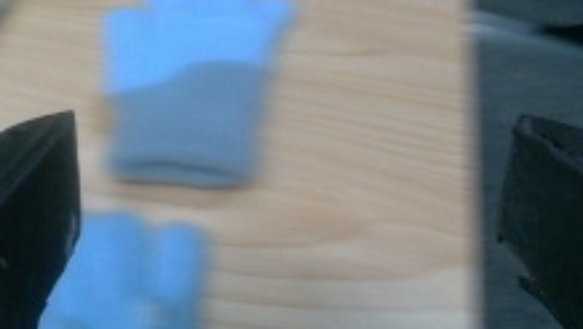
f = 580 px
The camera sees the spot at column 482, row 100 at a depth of 1111 millimeters.
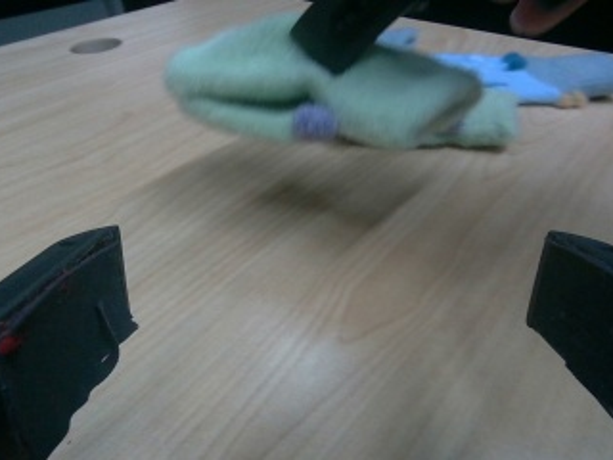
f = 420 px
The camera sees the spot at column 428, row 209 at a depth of 202 millimeters.
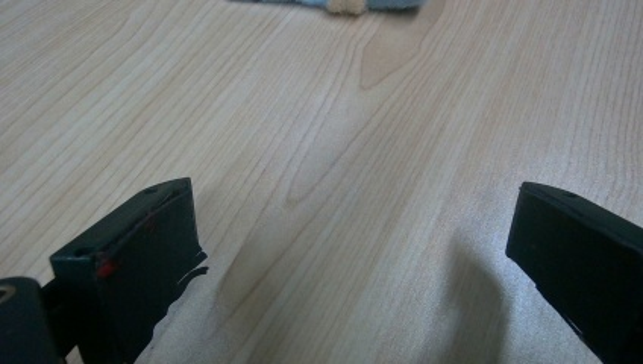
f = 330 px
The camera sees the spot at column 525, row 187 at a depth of 81 millimeters.
